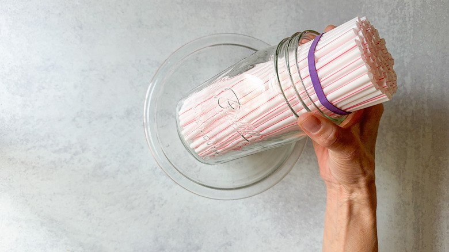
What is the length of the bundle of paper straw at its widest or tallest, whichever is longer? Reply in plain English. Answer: Estimated 188 mm.
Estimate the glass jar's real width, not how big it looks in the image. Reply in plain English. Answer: Approximately 87 mm.
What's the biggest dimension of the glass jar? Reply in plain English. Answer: 166 mm, roughly.
